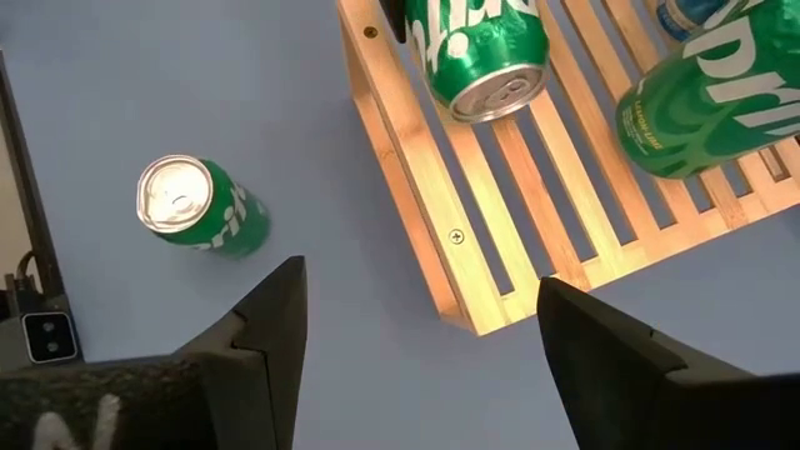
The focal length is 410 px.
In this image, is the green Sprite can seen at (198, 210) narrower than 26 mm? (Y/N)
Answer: N
